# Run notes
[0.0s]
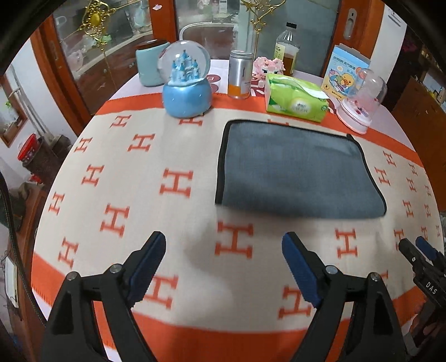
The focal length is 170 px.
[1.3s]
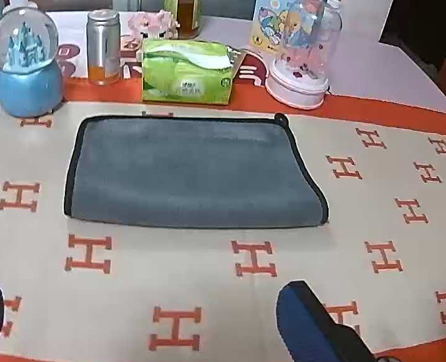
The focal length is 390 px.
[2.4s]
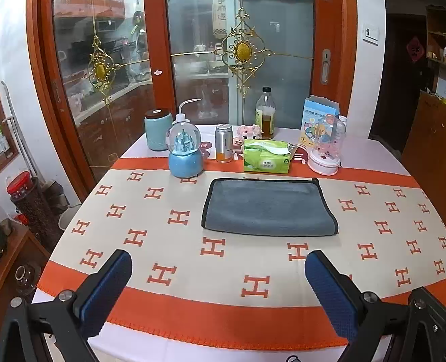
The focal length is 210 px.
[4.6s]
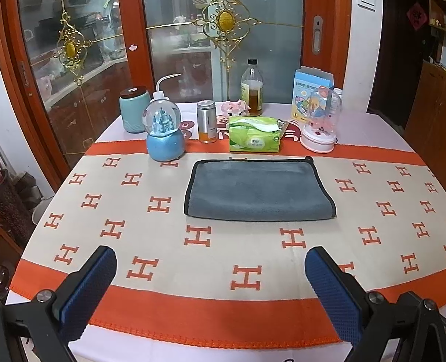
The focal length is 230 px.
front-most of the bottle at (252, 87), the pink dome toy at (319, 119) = pink dome toy
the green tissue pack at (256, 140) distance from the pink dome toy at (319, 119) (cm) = 18.9
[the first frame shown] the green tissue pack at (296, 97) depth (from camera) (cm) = 28.7
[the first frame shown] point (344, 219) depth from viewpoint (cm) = 21.8
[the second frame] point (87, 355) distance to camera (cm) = 30.0
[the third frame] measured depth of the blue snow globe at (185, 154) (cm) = 55.4
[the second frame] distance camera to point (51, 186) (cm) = 42.0
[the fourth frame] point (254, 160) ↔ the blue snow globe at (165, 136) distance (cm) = 22.7
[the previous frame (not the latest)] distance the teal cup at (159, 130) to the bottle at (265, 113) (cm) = 38.2
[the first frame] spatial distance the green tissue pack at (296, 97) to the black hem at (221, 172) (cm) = 22.9
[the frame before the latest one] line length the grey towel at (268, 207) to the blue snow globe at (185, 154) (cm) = 26.2
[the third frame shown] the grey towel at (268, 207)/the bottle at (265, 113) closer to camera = grey towel
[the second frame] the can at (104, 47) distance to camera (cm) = 53.5
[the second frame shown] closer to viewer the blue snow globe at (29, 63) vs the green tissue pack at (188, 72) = blue snow globe
